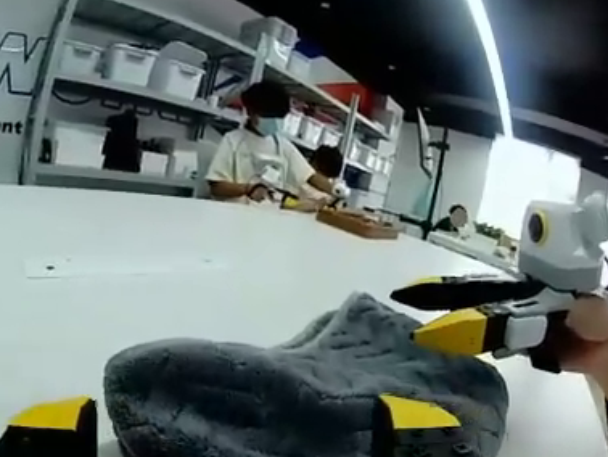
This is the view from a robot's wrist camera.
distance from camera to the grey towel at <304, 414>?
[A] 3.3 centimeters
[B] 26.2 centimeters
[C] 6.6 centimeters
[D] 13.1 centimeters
[D] 13.1 centimeters
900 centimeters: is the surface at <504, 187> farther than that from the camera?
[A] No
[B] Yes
[A] No
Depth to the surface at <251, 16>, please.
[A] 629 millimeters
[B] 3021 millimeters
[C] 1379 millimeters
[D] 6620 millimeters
[B] 3021 millimeters
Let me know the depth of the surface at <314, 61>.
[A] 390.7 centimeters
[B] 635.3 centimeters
[A] 390.7 centimeters
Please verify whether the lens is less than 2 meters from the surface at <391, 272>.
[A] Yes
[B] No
[A] Yes
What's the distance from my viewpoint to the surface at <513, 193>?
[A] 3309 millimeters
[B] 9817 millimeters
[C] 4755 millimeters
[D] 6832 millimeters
[C] 4755 millimeters
